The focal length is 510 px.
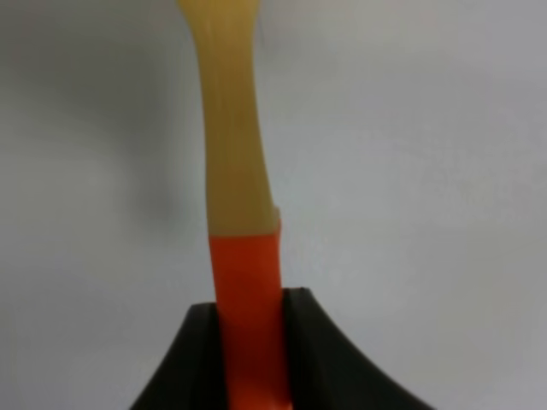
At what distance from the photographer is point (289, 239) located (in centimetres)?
16.9

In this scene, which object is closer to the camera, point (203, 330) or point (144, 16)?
point (203, 330)

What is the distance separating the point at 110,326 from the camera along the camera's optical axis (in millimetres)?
175

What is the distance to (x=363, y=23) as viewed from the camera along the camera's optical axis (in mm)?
153

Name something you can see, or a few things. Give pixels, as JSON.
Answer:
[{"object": "spatula", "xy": [235, 189]}]

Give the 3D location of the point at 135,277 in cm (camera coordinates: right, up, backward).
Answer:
(-4.5, -2.3, -17.1)

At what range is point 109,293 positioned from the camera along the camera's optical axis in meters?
0.172

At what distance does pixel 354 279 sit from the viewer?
173 millimetres

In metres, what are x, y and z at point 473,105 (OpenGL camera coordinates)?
(0.062, 0.032, -0.160)

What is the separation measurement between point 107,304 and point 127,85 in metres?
0.072

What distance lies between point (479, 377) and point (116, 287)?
0.425 ft

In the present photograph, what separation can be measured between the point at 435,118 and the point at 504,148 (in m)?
0.024

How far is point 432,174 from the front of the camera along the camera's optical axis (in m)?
0.165

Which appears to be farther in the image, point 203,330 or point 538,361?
point 538,361

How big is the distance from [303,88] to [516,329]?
11.0 cm

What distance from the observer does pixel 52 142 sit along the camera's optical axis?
15.9 centimetres

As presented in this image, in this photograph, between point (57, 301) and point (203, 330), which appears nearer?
point (203, 330)

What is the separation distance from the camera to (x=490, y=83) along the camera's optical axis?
0.518ft
